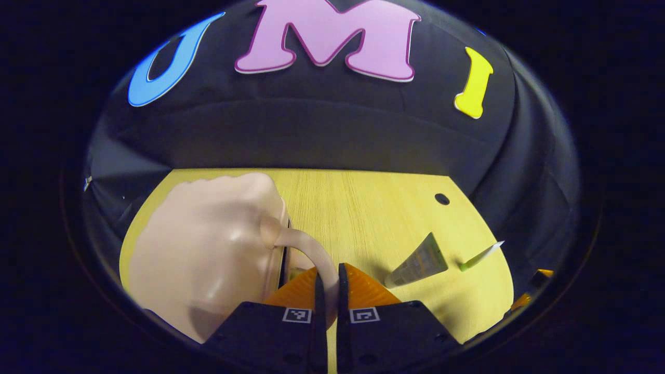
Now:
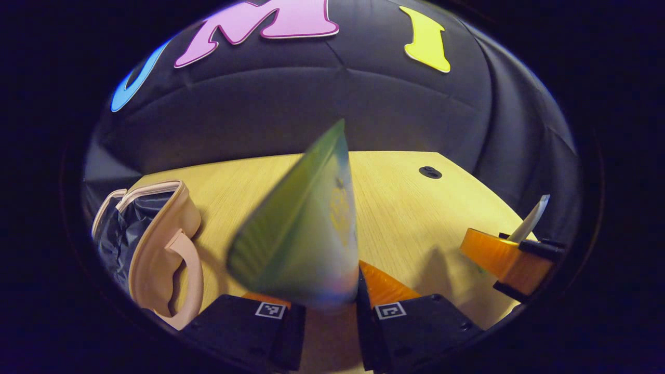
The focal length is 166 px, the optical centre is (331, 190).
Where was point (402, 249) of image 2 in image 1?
hidden
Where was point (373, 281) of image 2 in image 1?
on the gripper
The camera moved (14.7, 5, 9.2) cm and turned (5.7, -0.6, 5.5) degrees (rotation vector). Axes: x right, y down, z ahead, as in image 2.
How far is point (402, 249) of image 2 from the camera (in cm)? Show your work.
Same point in image 1: hidden, so can't triangulate
Depth ≈ 19.0 cm
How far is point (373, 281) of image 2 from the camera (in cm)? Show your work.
Same point in image 1: it moves with the camera, so can't triangulate
Depth ≈ 9.6 cm
